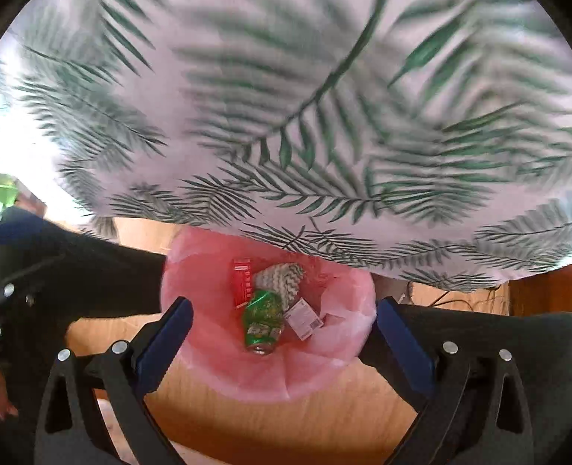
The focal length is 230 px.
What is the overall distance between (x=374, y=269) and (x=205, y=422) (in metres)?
0.634

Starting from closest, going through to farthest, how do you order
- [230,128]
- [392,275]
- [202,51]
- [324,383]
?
[202,51], [230,128], [324,383], [392,275]

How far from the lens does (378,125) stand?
77 millimetres

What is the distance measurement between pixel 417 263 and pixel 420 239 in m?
0.073

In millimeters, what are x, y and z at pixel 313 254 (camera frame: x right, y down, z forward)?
(34, 27, 282)

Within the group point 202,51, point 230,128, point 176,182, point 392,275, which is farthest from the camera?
point 392,275

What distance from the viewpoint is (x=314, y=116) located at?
8.3 centimetres

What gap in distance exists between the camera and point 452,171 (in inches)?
3.30

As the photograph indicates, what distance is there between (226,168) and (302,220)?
0.264ft

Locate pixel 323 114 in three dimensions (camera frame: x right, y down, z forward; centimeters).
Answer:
(1.5, -4.6, 8.1)

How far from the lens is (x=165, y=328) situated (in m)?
0.078

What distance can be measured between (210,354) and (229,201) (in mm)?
246

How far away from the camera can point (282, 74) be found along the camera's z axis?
2.62 inches

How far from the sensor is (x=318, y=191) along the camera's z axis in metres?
0.145

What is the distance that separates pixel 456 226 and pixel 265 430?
647 millimetres

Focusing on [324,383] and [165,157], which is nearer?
[165,157]

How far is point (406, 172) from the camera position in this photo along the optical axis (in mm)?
99

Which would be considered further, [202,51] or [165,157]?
[165,157]

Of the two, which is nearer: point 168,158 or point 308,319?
point 168,158

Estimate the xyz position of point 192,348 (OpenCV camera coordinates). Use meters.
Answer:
(-0.136, 0.169, 0.284)

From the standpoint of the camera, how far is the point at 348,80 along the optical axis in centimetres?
6.2

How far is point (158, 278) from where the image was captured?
0.371 m

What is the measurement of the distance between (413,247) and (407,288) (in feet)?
1.275
